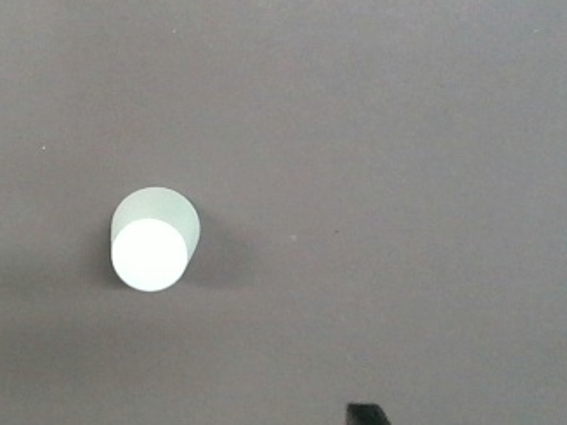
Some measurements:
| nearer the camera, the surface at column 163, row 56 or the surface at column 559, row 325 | the surface at column 163, row 56 |
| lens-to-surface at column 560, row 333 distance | 642 millimetres |
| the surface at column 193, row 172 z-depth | 567 millimetres |
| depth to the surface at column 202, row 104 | 556 millimetres |
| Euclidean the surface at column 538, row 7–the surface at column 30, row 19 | 415 millimetres |
